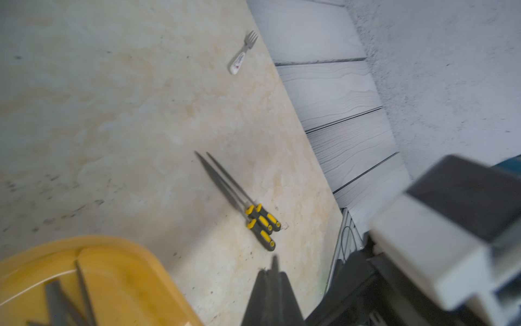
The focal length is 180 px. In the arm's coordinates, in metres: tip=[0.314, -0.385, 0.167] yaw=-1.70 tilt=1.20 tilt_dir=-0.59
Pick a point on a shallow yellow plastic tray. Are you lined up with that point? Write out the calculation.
Shallow yellow plastic tray: at (136, 297)
Going straight down, the gripper lands at: (264, 272)
Offset right in the image ≈ -0.011 m
Offset up in the image ≈ -0.015 m
Image right, in the arm's axes = (cos(yaw), sin(yaw)) = (cos(-1.70), sin(-1.70)) = (-0.129, -0.992)
Image up, in the arm's axes = (-sin(yaw), cos(yaw)) = (0.992, -0.129)
Move = offset right · image right + offset up · image up = -0.011 · (-0.129, -0.992) + (-0.015) · (0.992, -0.129) = (-0.013, 0.013) m
New position = tip + move = (0.314, -0.385) + (-0.013, 0.013) = (0.301, -0.372) m
Length of the move = √((-0.013)² + 0.013²) = 0.018 m
Lined up (within 0.02 m)? 0.018 < 0.02, so yes
